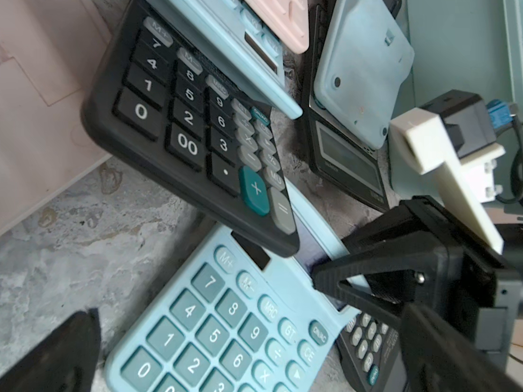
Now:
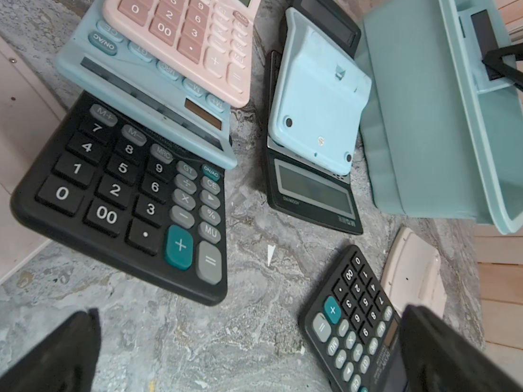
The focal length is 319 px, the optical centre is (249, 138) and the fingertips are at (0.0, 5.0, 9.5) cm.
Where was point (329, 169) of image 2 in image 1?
[364, 141]
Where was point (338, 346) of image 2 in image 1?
[355, 323]
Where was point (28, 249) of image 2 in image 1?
[64, 178]
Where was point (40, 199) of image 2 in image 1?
[120, 113]
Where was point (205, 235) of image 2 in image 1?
[272, 181]
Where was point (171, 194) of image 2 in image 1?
[235, 132]
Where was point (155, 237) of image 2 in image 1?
[233, 176]
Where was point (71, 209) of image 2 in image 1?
[154, 131]
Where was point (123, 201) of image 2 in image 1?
[198, 131]
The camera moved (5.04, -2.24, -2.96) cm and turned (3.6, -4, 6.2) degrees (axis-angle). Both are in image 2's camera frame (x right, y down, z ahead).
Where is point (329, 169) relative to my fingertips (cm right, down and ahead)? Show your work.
In image 1: (364, 141)
Lens distortion: small
With the camera's turn undone = (364, 141) rotated by (-3.6, 4, -6.2) degrees = (391, 147)
Disparity in x = 391 - 329 = 62 px
Pixels from centre = 391 - 249 = 142 px
Depth = (focal length · move right - pixels from centre · move ahead) / disparity = (319 · 5.04 - 142 · (-2.96)) / 62 = (1607.76 - (-420.32)) / 62 = 2028.08 / 62 = 32.7 cm
Right of the camera ≈ 8.2 cm
Down from the camera ≈ 3.0 cm
Offset = (right, down, depth) - fingertips = (8.2, 3.0, 32.7) - (0.0, 5.0, 9.5) = (8.2, -2.0, 23.2) cm
Between the fingers? no
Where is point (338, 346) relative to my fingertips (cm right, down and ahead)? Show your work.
In image 1: (355, 323)
Lens distortion: small
With the camera's turn undone = (355, 323) rotated by (-3.6, 4, -6.2) degrees = (407, 342)
Disparity in x = 407 - 338 = 69 px
Pixels from centre = 407 - 249 = 158 px
Depth = (focal length · move right - pixels from centre · move ahead) / disparity = (319 · 5.04 - 158 · (-2.96)) / 69 = (1607.76 - (-467.68)) / 69 = 2075.44 / 69 = 30.1 cm
Right of the camera ≈ 8.4 cm
Down from the camera ≈ 18.3 cm
Offset = (right, down, depth) - fingertips = (8.4, 18.3, 30.1) - (0.0, 5.0, 9.5) = (8.4, 13.3, 20.6) cm
Between the fingers? no
